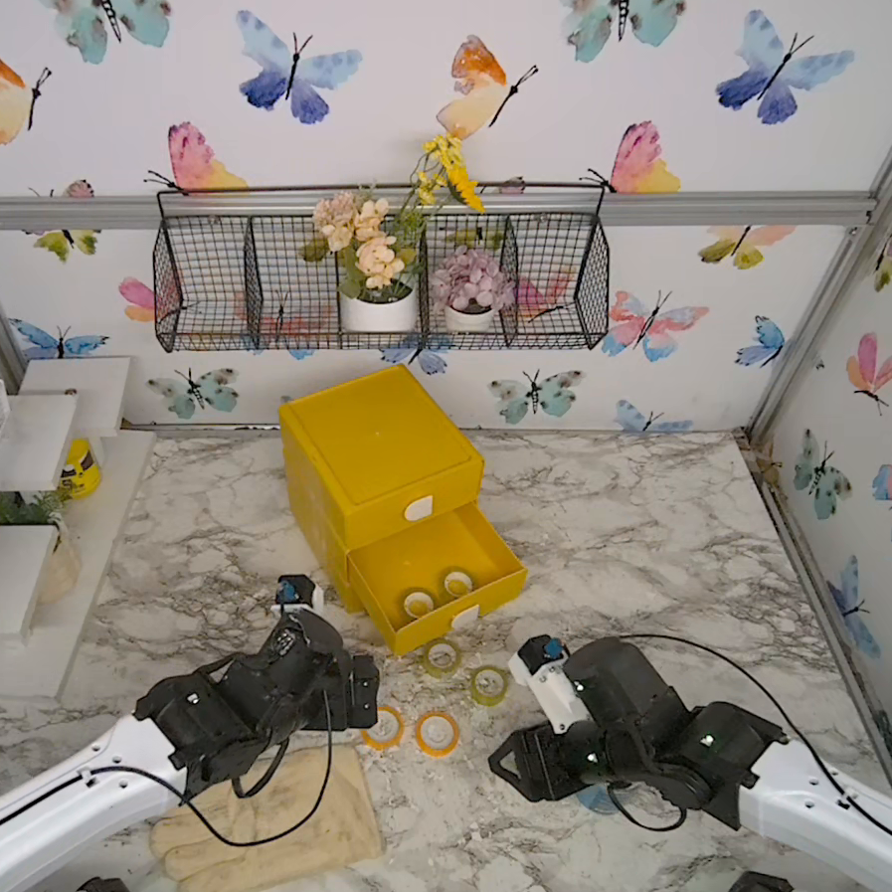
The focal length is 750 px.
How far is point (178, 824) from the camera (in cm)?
83.5
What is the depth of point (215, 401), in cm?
123.9
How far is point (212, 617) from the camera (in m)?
1.02
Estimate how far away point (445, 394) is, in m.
1.22
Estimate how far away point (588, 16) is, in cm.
81.3
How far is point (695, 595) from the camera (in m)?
1.05
